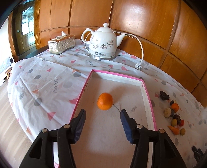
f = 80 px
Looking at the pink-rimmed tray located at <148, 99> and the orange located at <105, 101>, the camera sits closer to the orange.
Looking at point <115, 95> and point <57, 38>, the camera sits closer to point <115, 95>.
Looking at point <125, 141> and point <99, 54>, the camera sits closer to point <125, 141>.
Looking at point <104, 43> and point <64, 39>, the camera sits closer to point <104, 43>.
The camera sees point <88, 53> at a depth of 0.432 meters.
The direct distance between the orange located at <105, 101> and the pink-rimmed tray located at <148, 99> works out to 0.134 meters.
